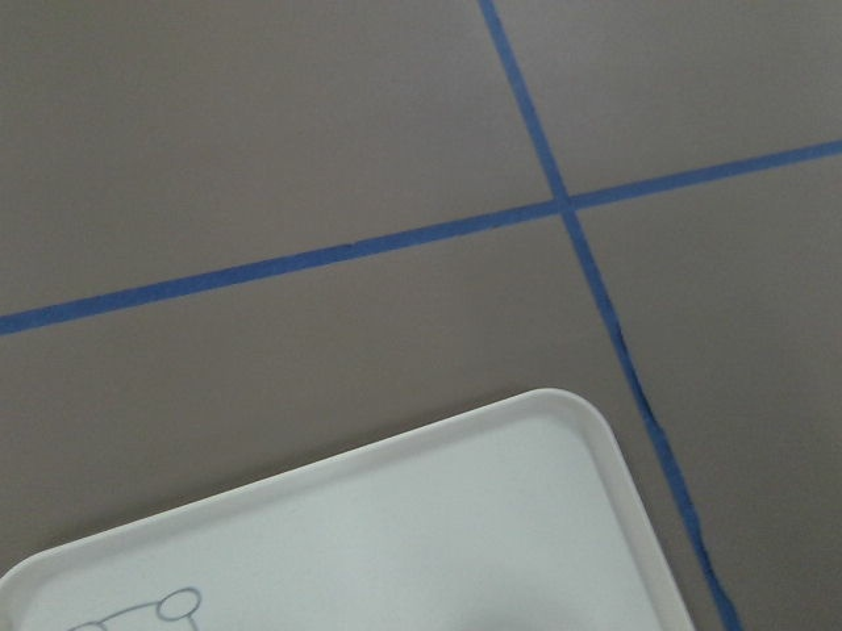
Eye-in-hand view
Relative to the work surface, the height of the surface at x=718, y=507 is 0.000 meters.
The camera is 0.320 meters above the work surface.
